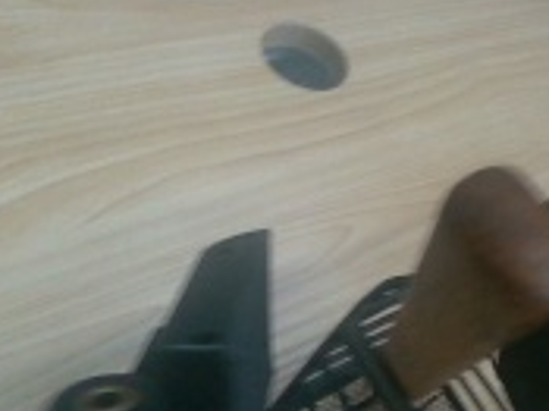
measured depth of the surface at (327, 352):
17.2 centimetres
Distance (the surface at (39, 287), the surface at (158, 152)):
8.4 centimetres
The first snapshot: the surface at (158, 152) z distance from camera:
31.3 centimetres
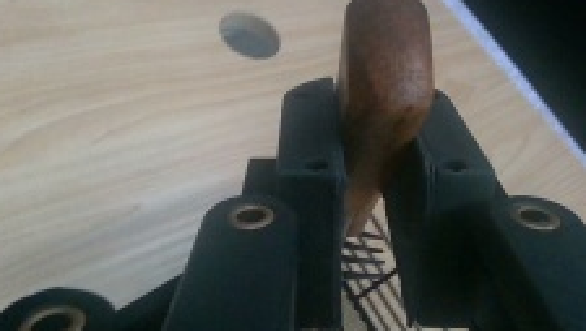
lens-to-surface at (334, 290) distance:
8.3 centimetres
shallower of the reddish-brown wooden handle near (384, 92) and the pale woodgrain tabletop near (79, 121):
the reddish-brown wooden handle
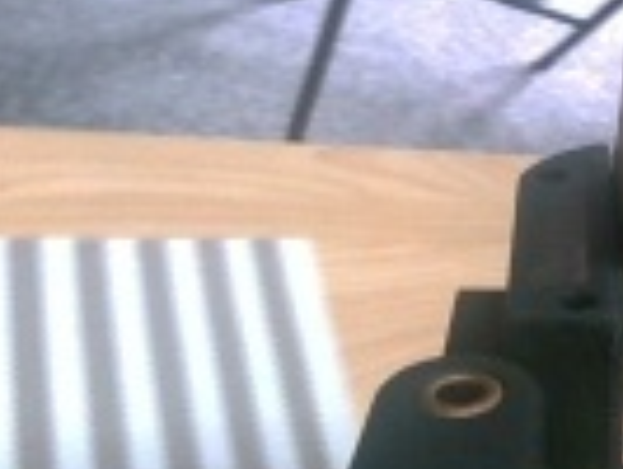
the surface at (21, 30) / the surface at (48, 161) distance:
100.9 centimetres
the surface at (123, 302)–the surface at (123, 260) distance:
2.0 centimetres
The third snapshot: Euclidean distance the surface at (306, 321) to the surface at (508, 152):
112.0 centimetres
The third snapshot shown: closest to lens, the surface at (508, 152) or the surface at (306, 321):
the surface at (306, 321)
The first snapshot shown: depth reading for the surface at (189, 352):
7.5 centimetres
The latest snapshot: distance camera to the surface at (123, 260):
42.0 centimetres
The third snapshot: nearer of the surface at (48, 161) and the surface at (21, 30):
the surface at (48, 161)
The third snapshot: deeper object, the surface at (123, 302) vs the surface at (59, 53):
the surface at (59, 53)
